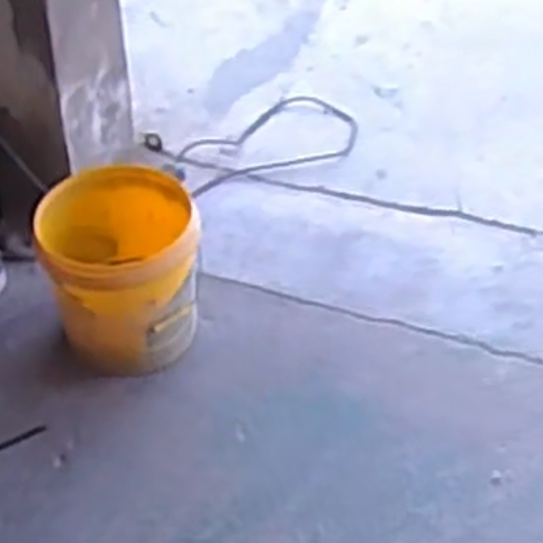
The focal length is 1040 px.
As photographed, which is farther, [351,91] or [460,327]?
[351,91]

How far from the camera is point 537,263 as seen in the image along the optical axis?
1.947 meters

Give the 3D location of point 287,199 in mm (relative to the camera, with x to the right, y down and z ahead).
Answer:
(31, -148, 2124)

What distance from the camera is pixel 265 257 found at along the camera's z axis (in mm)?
1961

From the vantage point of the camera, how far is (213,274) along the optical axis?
1.912 meters

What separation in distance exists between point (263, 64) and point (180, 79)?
221mm

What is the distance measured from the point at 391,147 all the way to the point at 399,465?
90.2cm

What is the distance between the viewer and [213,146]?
2.298m

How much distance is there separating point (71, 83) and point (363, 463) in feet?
2.781

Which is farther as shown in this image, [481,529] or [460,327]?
[460,327]

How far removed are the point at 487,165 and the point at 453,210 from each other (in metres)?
0.207

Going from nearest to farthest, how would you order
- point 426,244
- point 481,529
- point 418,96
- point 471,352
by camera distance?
point 481,529
point 471,352
point 426,244
point 418,96

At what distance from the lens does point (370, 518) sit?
1516 mm

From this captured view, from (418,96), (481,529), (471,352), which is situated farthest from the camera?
(418,96)

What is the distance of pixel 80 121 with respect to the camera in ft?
6.353

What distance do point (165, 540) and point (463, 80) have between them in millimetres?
1463

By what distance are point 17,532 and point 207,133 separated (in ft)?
3.654

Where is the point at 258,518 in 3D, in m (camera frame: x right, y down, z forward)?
(-0.019, 0.356, 1.518)

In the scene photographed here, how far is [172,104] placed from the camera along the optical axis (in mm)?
2440

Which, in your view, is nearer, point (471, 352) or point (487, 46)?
point (471, 352)

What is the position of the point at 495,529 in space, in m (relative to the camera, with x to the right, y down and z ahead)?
(0.316, 0.365, 1.509)

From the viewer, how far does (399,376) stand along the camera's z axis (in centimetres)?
172.4

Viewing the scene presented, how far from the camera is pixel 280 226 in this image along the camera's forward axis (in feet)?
6.733
